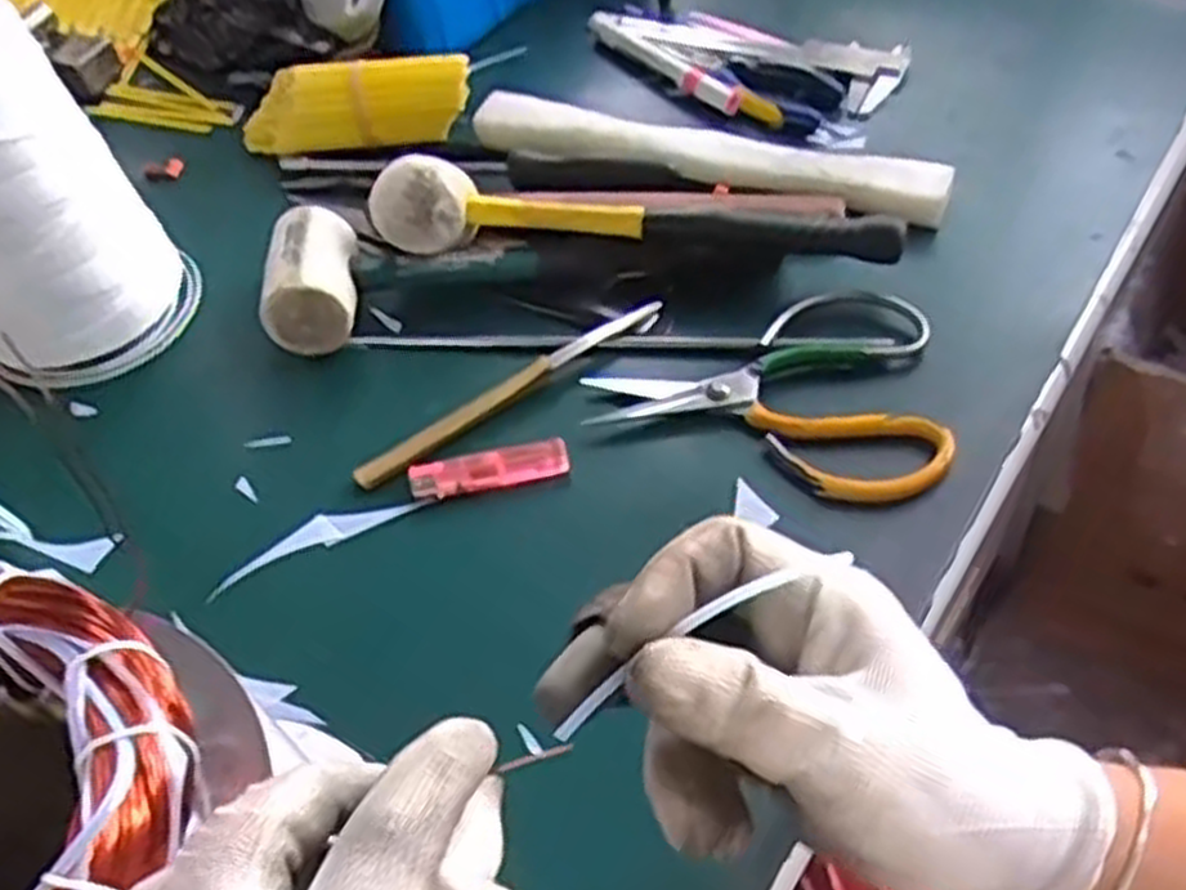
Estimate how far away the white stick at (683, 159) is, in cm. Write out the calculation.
Edges: (471, 119), (948, 198)
Actual size across the view ≈ 29.1 cm
Size in the image = sqrt((948 - 471)^2 + (198 - 119)^2) = 483 px
Focal length ≈ 1030 px
Distance from the camera = focal length * actual size / size in the image = 1030 * 29.1 / 483 = 62.1 cm
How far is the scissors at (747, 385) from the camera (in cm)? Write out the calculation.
Edges: (592, 420), (927, 343)
Actual size across the view ≈ 17.8 cm
Size in the image = sqrt((927 - 592)^2 + (420 - 343)^2) = 344 px
Distance from the camera = focal length * actual size / size in the image = 1030 * 17.8 / 344 = 53.3 cm
